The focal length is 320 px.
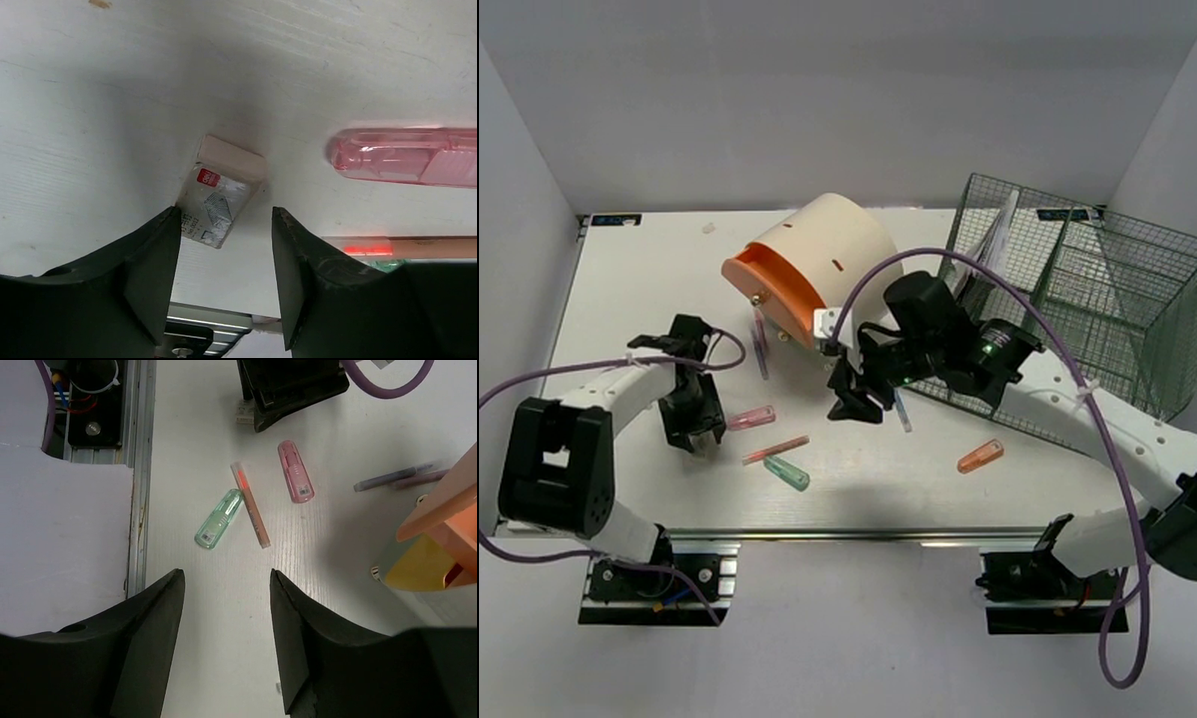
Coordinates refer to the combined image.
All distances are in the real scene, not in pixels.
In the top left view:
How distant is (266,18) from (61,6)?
6.5cm

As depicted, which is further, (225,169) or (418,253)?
(418,253)

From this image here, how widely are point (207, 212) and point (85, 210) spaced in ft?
0.243

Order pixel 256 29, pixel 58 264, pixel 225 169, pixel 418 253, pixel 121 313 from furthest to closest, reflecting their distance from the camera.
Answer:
pixel 58 264 → pixel 418 253 → pixel 225 169 → pixel 256 29 → pixel 121 313

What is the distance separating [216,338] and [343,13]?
288 millimetres

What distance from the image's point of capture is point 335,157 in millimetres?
134

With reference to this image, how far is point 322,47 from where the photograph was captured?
0.352ft

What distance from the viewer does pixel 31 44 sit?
10.8 cm

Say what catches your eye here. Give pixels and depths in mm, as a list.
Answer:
- pink translucent marker (421,157): 128 mm
- small cream staple box (218,192): 135 mm

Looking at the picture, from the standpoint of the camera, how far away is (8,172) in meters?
0.151

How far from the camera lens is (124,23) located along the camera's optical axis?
10.3 cm

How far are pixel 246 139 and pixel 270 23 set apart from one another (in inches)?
1.88

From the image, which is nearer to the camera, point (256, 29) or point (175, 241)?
point (256, 29)

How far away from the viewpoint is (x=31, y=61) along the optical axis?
0.112 meters

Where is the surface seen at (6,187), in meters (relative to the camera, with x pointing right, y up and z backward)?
(-0.118, -0.004, -0.159)

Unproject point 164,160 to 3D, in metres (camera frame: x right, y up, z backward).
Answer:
(-0.033, 0.009, -0.144)

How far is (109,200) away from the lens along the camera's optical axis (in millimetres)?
164

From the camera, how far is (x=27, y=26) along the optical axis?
4.07 inches
